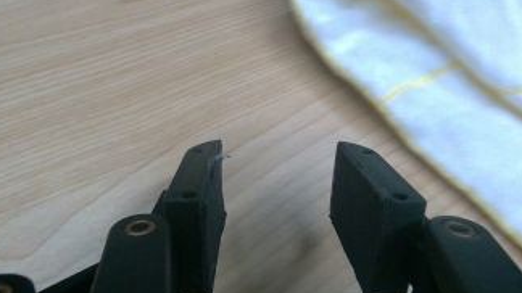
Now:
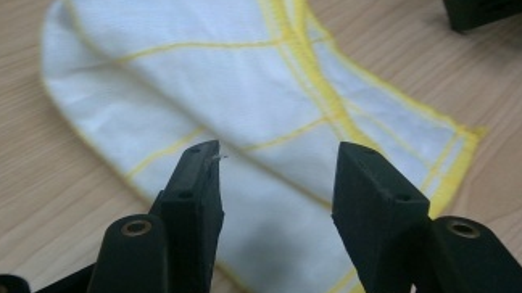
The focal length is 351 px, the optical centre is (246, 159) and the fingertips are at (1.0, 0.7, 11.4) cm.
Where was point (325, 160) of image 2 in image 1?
out of view
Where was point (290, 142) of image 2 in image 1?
out of view
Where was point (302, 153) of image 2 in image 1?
out of view
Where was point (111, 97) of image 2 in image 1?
[361, 22]
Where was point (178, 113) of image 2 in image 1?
[432, 46]
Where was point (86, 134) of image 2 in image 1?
[333, 55]
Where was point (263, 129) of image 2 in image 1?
out of view
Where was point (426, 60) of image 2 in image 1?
out of view
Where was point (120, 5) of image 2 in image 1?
out of view
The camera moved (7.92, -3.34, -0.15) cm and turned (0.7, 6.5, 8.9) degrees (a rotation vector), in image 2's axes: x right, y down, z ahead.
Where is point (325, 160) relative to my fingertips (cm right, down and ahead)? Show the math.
In image 1: out of view, so can't triangulate
Depth ≈ 14.5 cm
Right of the camera = (x - centre x) * depth / focal length = (325 - 246) * 14.5 / 351 = 3.3 cm
Down from the camera = (y - centre y) * depth / focal length = (160 - 159) * 14.5 / 351 = 0.0 cm
Offset = (right, down, depth) - fingertips = (3.3, 0.0, 14.5) - (1.0, 0.7, 11.4) = (2.3, -0.7, 3.1) cm
Would closing now pinch that exact spot? no
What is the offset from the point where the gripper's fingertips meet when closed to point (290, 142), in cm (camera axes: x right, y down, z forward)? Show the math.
In image 1: out of view, so can't triangulate
Depth ≈ 14.3 cm
Right of the camera = (x - centre x) * depth / focal length = (290 - 246) * 14.3 / 351 = 1.8 cm
Down from the camera = (y - centre y) * depth / focal length = (142 - 159) * 14.3 / 351 = -0.7 cm
Offset = (right, down, depth) - fingertips = (1.8, -0.7, 14.3) - (1.0, 0.7, 11.4) = (0.8, -1.4, 2.9) cm
Would closing now pinch that exact spot? no
